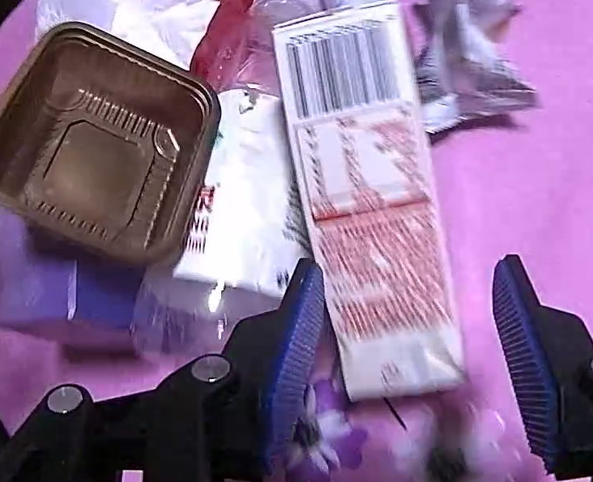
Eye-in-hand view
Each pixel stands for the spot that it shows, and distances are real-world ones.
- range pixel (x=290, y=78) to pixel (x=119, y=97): 0.068 meters.
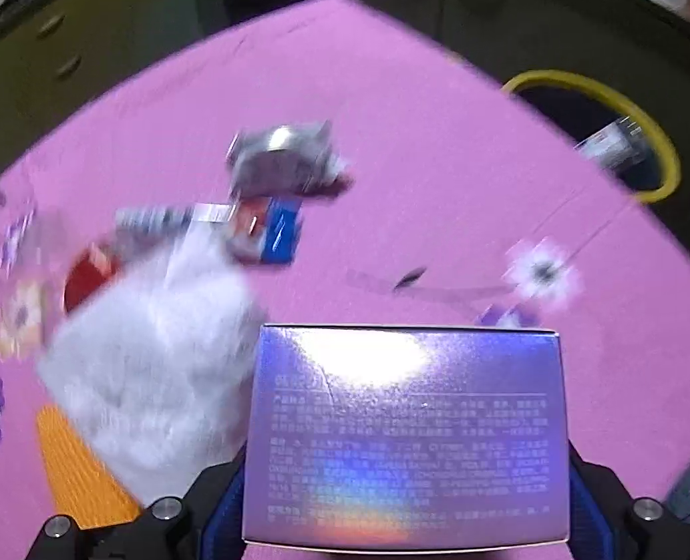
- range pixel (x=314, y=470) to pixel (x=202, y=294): 0.100 meters.
